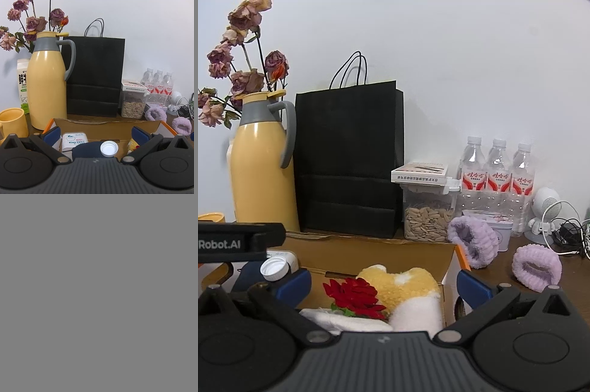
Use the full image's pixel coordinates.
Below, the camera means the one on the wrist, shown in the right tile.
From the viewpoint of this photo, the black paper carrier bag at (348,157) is forty-seven centimetres away.
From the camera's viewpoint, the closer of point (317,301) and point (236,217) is point (317,301).
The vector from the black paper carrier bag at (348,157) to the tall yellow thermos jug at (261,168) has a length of eighteen centimetres.
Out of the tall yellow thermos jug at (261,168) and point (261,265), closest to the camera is point (261,265).
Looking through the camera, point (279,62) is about thirty-seven centimetres away.
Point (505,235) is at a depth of forty-one centimetres.
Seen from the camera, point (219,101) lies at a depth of forty-one centimetres.
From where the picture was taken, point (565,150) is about forty-six centimetres away.
